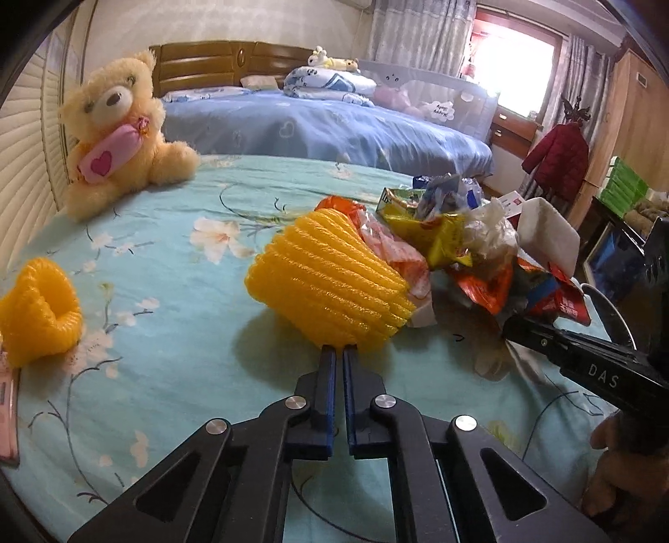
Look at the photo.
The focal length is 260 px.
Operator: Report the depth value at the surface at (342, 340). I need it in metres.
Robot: 0.114 m
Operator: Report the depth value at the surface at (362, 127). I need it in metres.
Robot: 0.558 m
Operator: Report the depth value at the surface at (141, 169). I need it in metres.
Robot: 0.195 m
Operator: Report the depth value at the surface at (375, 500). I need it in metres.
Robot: 0.076 m
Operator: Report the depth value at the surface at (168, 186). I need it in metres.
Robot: 0.214 m
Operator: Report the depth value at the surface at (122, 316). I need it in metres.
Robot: 0.107 m
